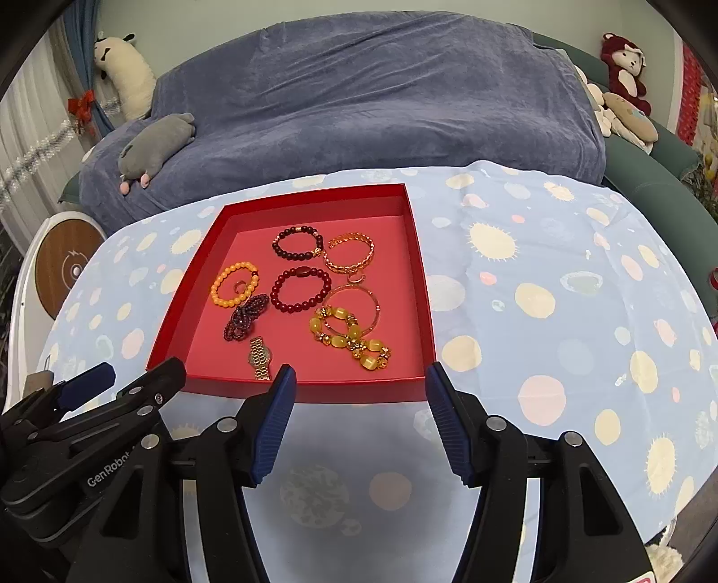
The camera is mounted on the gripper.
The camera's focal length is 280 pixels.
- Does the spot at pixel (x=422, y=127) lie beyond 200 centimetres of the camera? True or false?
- false
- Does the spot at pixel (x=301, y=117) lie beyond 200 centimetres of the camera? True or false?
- false
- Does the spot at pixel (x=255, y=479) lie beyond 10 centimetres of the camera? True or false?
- false
